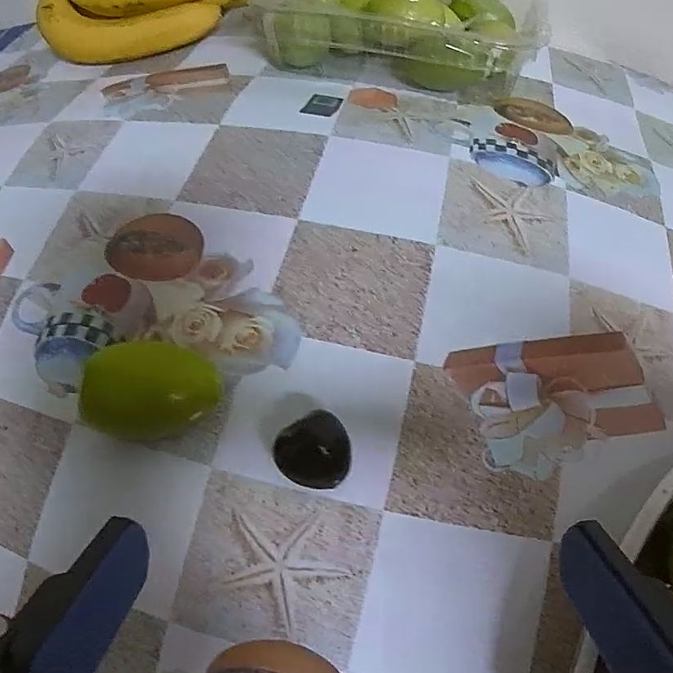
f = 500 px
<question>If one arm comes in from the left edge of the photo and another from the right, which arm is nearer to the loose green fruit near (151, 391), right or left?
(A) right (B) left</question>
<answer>(B)</answer>
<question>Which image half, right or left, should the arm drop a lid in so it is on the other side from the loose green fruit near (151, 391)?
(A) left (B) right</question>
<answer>(B)</answer>
